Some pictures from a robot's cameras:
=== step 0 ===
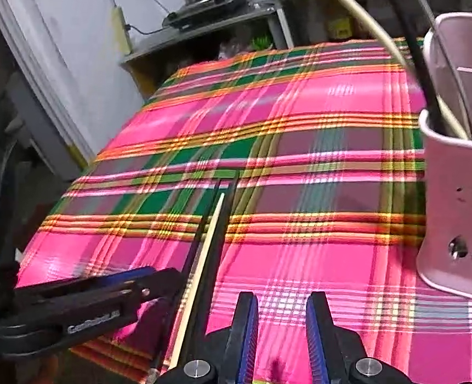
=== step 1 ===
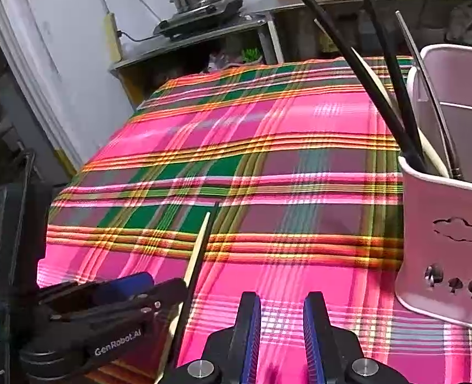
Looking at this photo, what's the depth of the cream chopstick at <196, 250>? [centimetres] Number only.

29.2

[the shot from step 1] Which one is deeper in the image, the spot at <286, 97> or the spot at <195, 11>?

spot at <195, 11>

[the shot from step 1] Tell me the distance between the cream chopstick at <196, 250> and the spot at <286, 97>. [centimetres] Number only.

27.8

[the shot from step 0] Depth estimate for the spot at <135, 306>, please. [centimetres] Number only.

18.1

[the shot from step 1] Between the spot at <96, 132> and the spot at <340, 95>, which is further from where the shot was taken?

spot at <96, 132>

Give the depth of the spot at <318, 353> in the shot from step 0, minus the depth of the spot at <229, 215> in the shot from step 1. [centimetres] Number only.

-23.1

